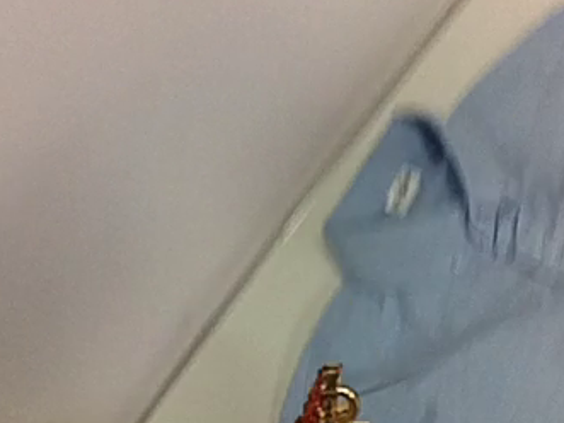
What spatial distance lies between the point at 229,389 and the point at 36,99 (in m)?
0.264

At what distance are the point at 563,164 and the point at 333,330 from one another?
0.677ft

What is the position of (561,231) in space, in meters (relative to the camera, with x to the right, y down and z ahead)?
(0.187, 0.010, 0.360)

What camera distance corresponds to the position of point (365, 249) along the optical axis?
0.412 m

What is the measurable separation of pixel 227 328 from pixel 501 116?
0.927 feet

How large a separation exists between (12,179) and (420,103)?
33.0cm

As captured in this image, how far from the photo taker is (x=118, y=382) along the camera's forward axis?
19.39 inches

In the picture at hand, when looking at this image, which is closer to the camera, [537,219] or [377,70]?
[537,219]

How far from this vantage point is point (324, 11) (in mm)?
486

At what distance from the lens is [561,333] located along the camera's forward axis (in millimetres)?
327

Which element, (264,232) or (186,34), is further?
(264,232)

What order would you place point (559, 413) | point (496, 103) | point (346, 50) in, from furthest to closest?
point (346, 50) > point (496, 103) > point (559, 413)

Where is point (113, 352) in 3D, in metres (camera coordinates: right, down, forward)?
(-0.147, 0.119, 0.477)

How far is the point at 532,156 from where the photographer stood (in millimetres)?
400

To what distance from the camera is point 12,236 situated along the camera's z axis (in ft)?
1.260

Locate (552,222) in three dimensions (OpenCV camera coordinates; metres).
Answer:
(0.184, 0.005, 0.366)

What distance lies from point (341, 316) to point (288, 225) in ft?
0.360

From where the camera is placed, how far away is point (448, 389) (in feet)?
1.138

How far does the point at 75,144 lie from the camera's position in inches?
15.41

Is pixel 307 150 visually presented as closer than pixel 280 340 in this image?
No

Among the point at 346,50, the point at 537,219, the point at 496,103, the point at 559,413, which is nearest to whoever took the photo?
the point at 559,413

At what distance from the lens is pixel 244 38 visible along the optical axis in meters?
0.446

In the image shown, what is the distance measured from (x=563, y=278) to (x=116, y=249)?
328mm
